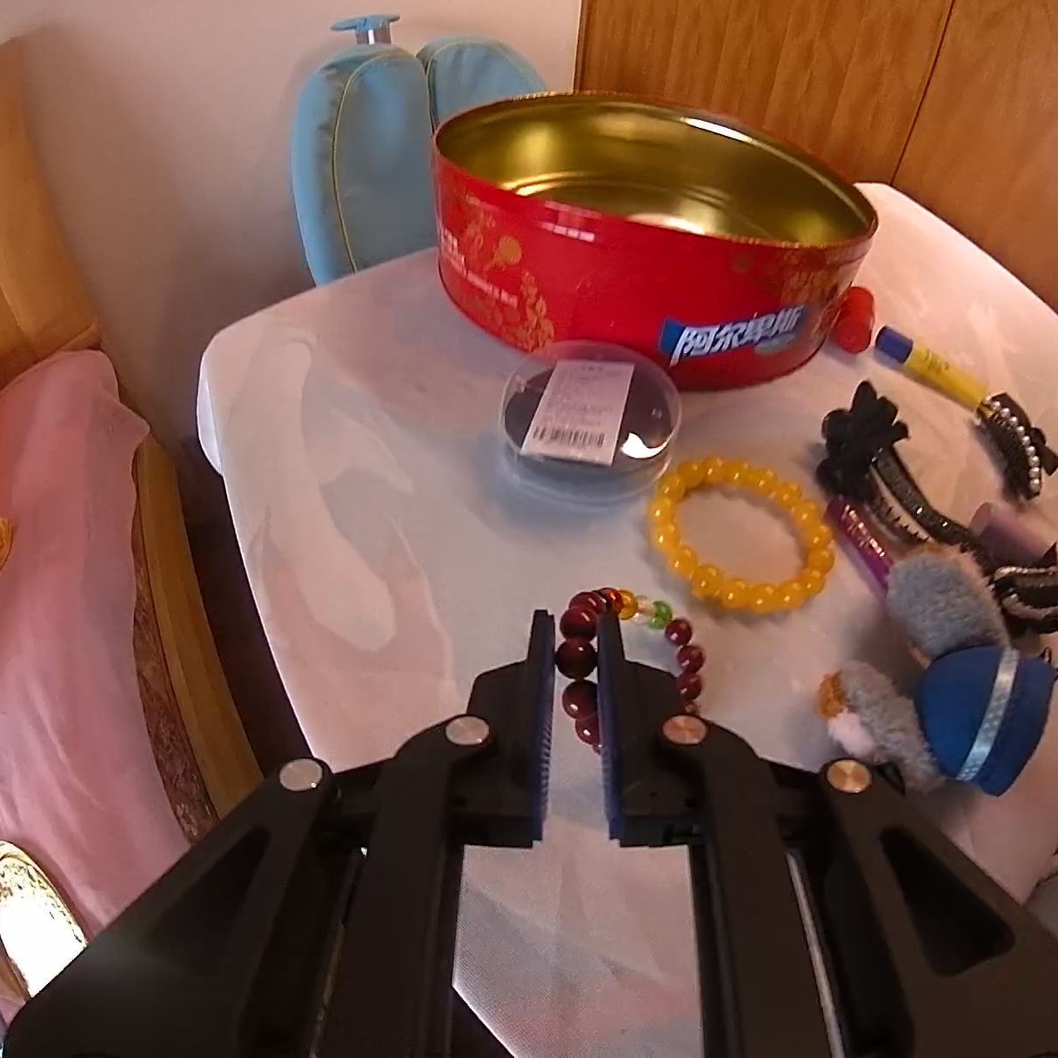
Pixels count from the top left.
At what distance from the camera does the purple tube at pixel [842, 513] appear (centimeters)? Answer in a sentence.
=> The z-distance from the camera to the purple tube at pixel [842, 513] is 21.4 cm.
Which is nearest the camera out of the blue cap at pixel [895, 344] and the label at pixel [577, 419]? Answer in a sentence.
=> The nearer to the camera, of the blue cap at pixel [895, 344] and the label at pixel [577, 419], is the label.
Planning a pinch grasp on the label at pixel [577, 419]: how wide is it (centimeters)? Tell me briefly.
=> Width-wise, the label at pixel [577, 419] comes in at 3.5 cm.
